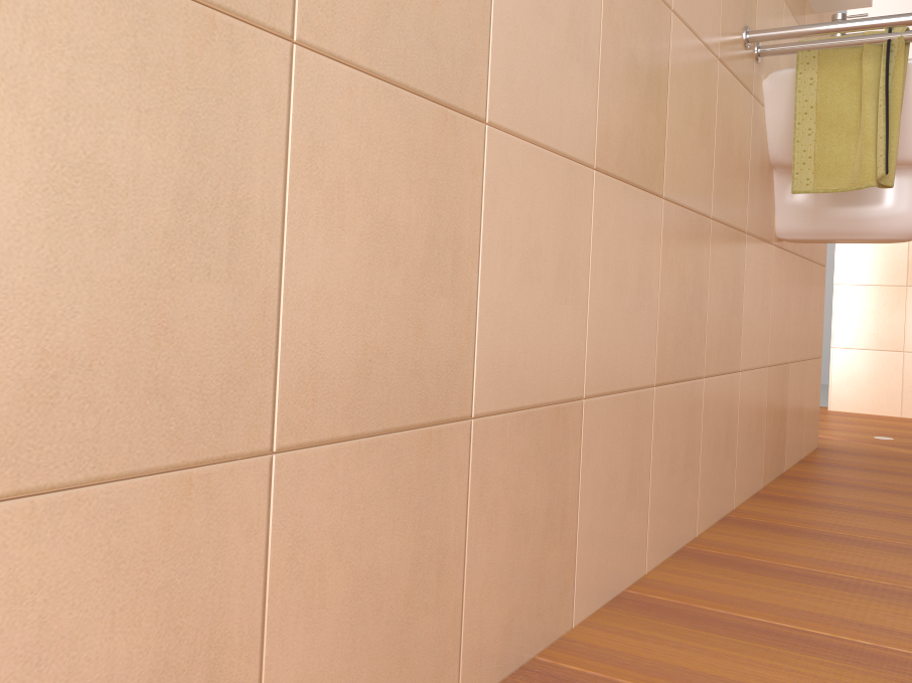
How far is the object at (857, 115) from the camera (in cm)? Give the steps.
Opposite edges: (849, 47), (849, 190)
True size ≈ 26.6 cm
Size in pixels = 190 - 47 = 143 px
Focal length ≈ 890 px
Distance = focal length * true size / size in pixels = 890 * 26.6 / 143 = 165.6 cm
